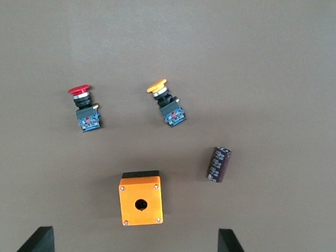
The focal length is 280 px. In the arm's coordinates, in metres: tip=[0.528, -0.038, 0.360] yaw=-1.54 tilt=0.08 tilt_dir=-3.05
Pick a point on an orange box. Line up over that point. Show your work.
Orange box: pixel (141, 204)
Going straight down, the gripper lands at: (148, 128)
Error right in the picture ≈ -0.015 m
Error up in the picture ≈ -0.134 m
Picture right, in the arm's axes = (cos(yaw), sin(yaw)) = (cos(-1.54), sin(-1.54)) = (0.031, -1.000)
Picture up, in the arm's axes = (-sin(yaw), cos(yaw)) = (1.000, 0.031)
Move = error right × picture right + error up × picture up = -0.015 × (0.031, -1.000) + (-0.134) × (1.000, 0.031) = (-0.134, 0.011) m
Goal = tip + move = (0.528, -0.038) + (-0.134, 0.011) = (0.394, -0.027) m
Length of the move = √((-0.134)² + 0.011²) = 0.134 m
Lined up before moving (within 0.02 m)? 0.134 ≥ 0.02, so no
